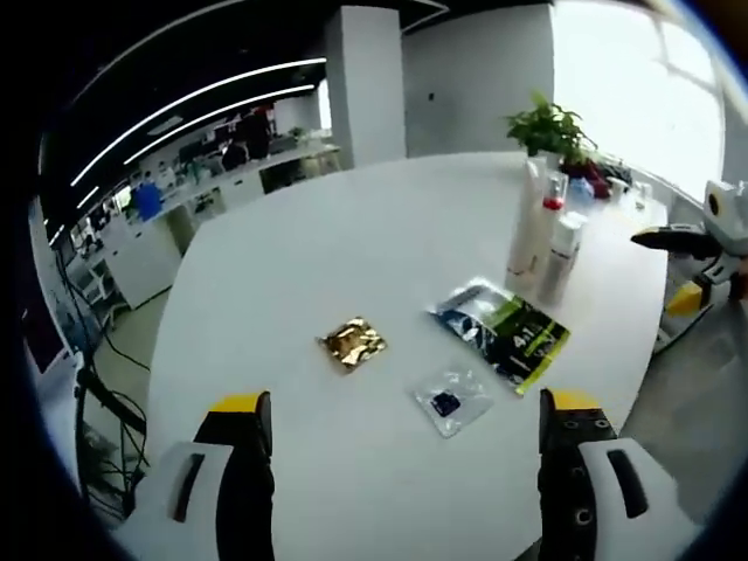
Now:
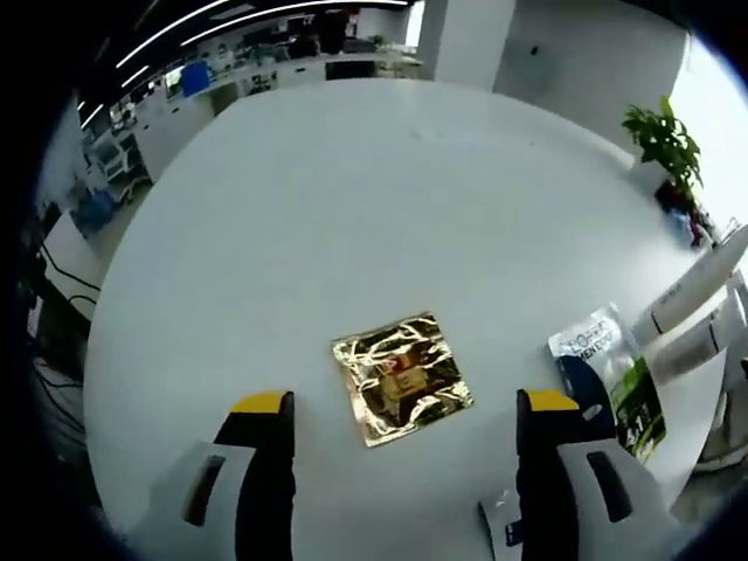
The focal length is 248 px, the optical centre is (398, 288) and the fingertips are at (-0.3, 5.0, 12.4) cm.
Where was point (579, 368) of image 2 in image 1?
[453, 314]
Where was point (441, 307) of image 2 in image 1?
[365, 312]
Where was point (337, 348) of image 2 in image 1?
[317, 340]
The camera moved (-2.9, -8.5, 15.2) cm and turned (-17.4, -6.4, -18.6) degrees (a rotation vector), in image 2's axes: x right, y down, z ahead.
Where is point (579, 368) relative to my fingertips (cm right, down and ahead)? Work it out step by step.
Match in image 1: (453, 314)
Lens distortion: too large to triangulate
Depth by eye: about 13.5 cm
Right of the camera: about 12.9 cm
Down from the camera: about 5.7 cm
From the fingertips = (right, down, depth) - fingertips = (12.9, 5.7, 13.5) - (-0.3, 5.0, 12.4) = (13.2, 0.7, 1.1) cm
Would the fingertips close on that exact spot? no
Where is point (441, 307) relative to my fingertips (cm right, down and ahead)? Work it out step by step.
Match in image 1: (365, 312)
Lens distortion: small
With the camera's turn undone = (365, 312) rotated by (17.4, 6.4, 18.6) degrees = (399, 230)
Shift in y = 230 - 307 = -77 px
Pixels from centre = 230 - 288 = -58 px
Depth = (focal length * move down - pixels from centre * move ahead) / shift = (248 * (-8.5) - (-58) * 15.2) / (-77) = (-2108 - (-881.6)) / (-77) = -1226.4 / (-77) = 15.9 cm
Right of the camera = (x - centre x) * depth / focal length = (441 - 398) * 15.9 / 248 = 2.8 cm
Down from the camera = (y - centre y) * depth / focal length = (307 - 288) * 15.9 / 248 = 1.2 cm
From the fingertips = (right, down, depth) - fingertips = (2.8, 1.2, 15.9) - (-0.3, 5.0, 12.4) = (3.1, -3.8, 3.5) cm
Would the fingertips close on that exact spot? no
